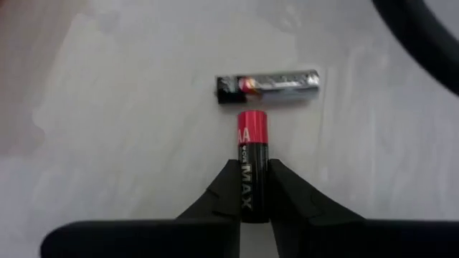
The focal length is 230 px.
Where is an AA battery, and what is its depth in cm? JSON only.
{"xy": [252, 174], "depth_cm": 9.5}
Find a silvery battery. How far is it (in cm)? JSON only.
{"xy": [267, 87], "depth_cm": 10.4}
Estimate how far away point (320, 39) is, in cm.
12.3
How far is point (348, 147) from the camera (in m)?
0.11
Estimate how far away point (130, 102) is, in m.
0.12
